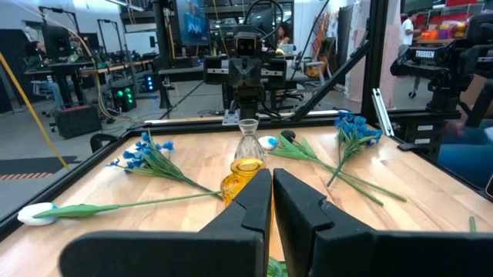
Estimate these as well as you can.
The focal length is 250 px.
Query: In terms of the image's left and right, which way does the leaf at x=75, y=211 go to reach the green stem at x=214, y=193?
Result: Right
Query: Should the gripper be moved down or up in the picture so that it moves away from the leaf at x=75, y=211?
Result: Up
Query: Would moving the gripper ahead by 400 millimeters leave its fingertips short of the leaf at x=75, y=211?
Result: No
